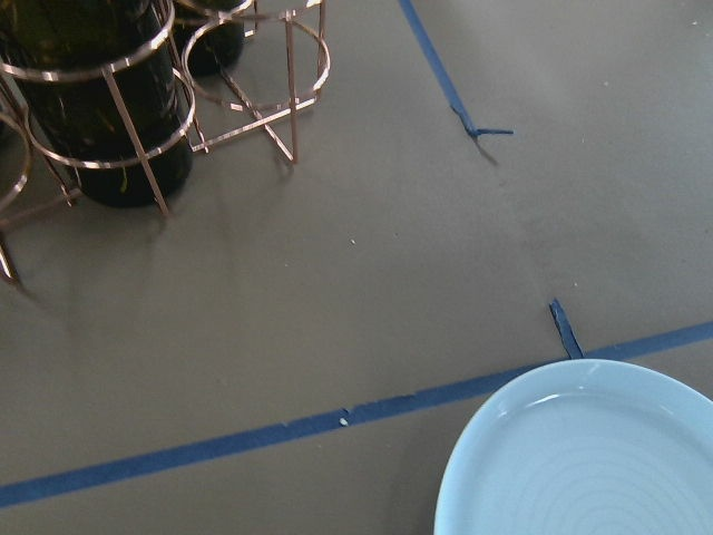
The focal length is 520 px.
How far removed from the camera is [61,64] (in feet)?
0.766

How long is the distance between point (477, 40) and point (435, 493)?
1.165ft

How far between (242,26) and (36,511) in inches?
13.10

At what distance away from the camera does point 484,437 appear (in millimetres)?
259

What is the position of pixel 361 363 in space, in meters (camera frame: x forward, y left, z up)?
(0.283, -0.002, -0.051)

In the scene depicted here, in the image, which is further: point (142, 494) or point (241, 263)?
point (241, 263)

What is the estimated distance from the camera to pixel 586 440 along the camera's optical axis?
10.62 inches

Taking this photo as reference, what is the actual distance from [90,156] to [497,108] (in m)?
0.282

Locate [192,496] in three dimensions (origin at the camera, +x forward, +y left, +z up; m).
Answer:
(0.242, 0.077, -0.106)

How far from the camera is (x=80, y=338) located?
27.4cm

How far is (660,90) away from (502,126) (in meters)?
0.153

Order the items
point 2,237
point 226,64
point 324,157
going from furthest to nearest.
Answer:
point 226,64, point 324,157, point 2,237

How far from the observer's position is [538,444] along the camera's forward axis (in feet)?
0.872

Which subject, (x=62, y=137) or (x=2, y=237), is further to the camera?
(x=2, y=237)

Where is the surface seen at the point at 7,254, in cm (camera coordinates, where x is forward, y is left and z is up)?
(29.2, 19.8, 0.9)

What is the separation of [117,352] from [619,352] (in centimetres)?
28.2

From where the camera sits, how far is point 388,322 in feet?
0.974

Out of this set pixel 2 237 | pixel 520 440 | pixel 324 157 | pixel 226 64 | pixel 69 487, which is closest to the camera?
pixel 69 487

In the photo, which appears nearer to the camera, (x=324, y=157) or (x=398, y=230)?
(x=398, y=230)

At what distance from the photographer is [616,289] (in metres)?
0.325

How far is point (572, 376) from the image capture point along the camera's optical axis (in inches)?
10.89

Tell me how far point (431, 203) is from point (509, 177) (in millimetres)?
63

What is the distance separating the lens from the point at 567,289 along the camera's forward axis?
32.1 cm
